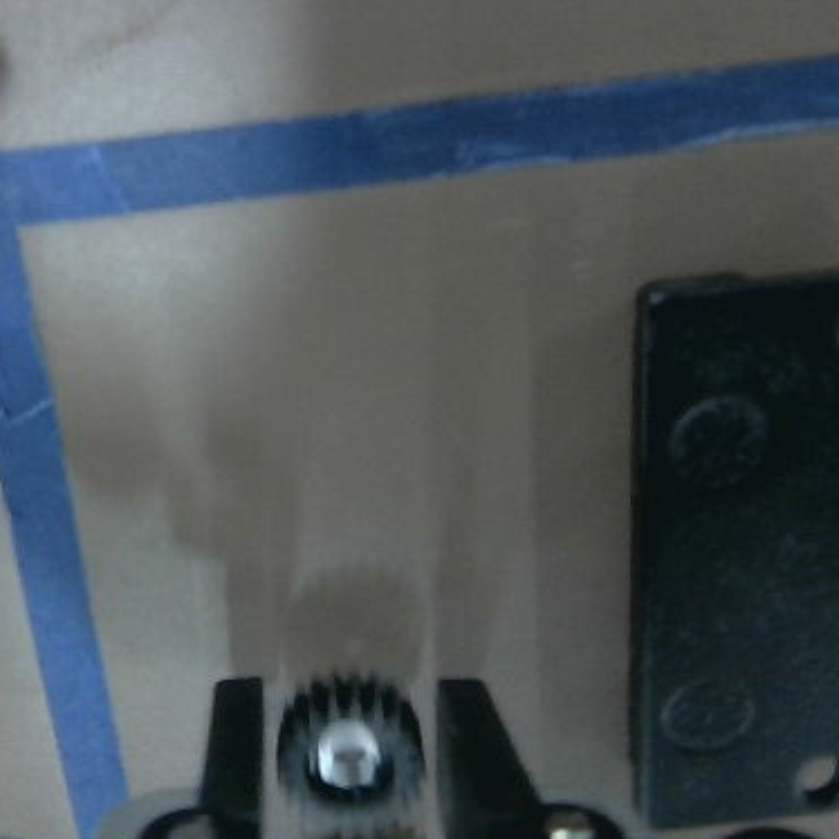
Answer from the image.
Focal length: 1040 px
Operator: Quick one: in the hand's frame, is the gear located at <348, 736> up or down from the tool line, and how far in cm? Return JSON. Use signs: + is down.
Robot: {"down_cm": -0.3}
